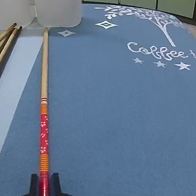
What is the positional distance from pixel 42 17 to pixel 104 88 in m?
0.166

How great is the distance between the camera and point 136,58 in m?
0.229

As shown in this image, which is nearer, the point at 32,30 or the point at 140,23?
the point at 32,30

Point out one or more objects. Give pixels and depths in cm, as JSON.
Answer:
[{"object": "red-handled chopstick", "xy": [44, 111], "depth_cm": 15.6}, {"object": "darker blue mat", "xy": [145, 129], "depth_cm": 15.4}]

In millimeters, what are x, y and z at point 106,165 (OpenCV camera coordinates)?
(6, 43, 129)

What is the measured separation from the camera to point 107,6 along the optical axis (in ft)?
1.197

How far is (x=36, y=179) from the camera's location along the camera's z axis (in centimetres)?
10.7

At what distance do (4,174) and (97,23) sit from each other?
0.819 ft

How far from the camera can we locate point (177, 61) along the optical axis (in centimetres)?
23.4

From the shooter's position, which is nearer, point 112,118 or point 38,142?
point 38,142

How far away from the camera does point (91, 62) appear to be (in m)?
0.217

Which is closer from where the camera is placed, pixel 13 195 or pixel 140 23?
pixel 13 195

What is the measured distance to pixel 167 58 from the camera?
23.6 centimetres

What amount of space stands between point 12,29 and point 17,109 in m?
0.168

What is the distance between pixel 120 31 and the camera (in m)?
0.282

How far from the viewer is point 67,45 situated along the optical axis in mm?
244

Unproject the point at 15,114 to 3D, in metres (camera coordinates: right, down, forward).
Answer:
(-0.065, 0.013, 0.156)

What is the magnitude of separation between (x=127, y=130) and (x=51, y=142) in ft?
0.185
